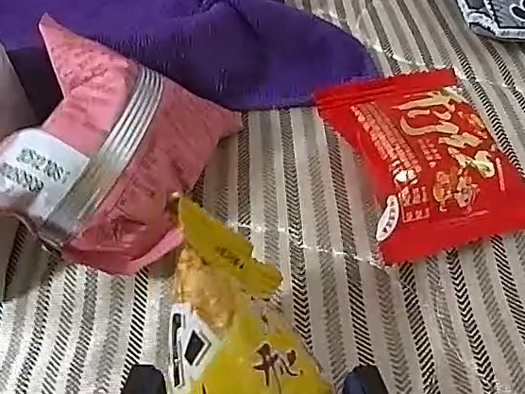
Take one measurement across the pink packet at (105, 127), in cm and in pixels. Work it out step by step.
Real size ≈ 5.7 cm
Edge pixels: (46, 243), (138, 65)
Apparent size = sqrt((138 - 46)^2 + (243 - 65)^2) = 200 px
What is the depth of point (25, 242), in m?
0.190
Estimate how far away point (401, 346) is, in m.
0.152
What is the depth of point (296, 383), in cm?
10.4
